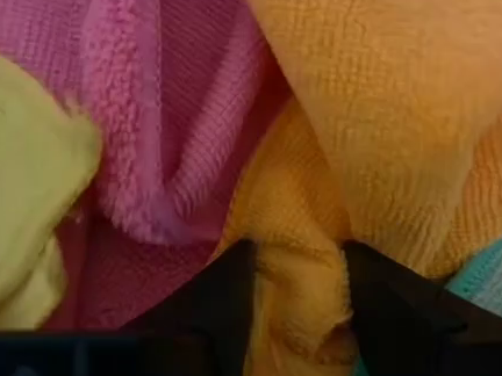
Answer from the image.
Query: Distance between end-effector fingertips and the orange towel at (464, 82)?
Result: 6.2 centimeters.
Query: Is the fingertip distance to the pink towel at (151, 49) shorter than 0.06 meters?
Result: Nope.
